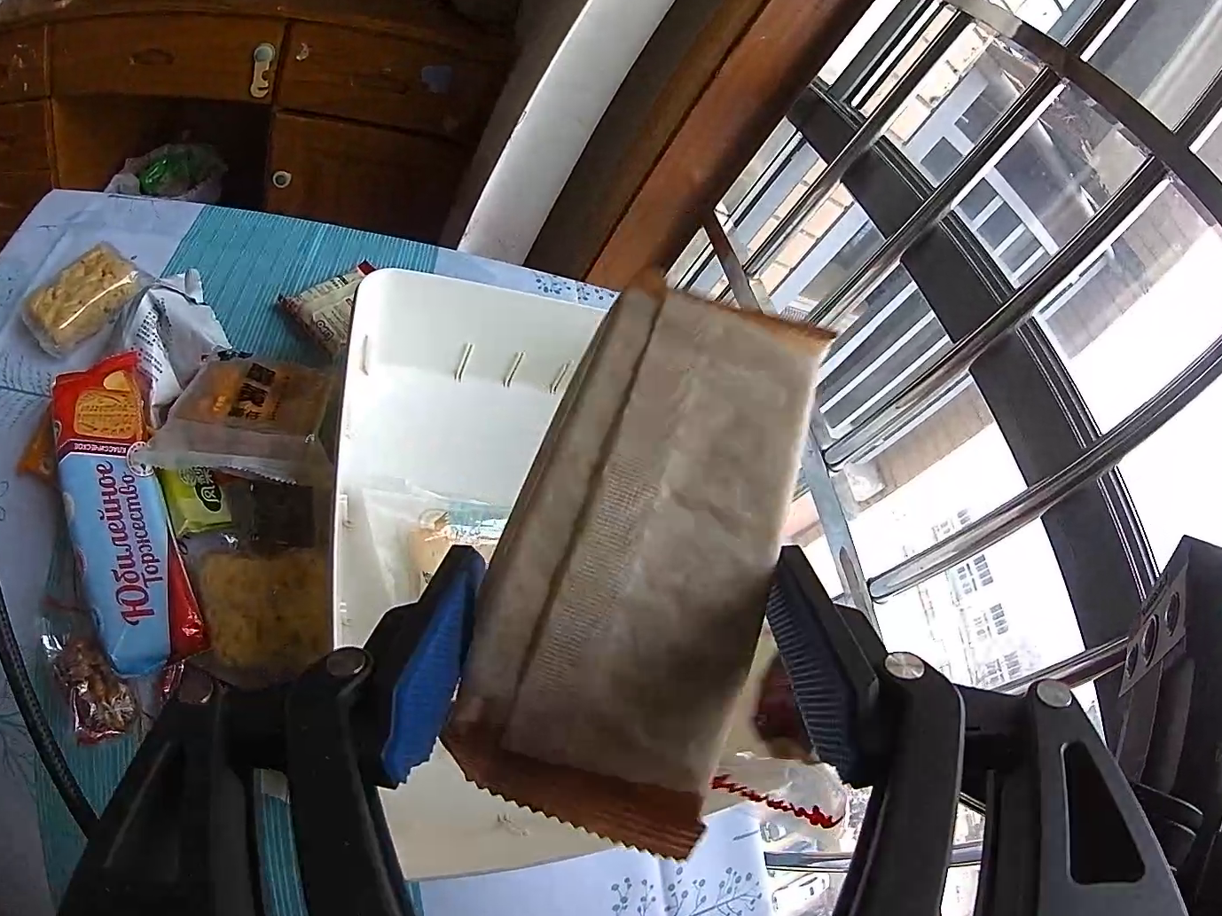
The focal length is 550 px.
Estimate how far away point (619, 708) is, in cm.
9.7
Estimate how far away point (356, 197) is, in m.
0.81
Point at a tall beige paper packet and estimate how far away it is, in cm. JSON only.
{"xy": [642, 554], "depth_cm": 10.2}
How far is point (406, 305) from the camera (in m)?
0.32
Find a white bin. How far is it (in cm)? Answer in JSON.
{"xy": [411, 386], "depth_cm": 36.8}
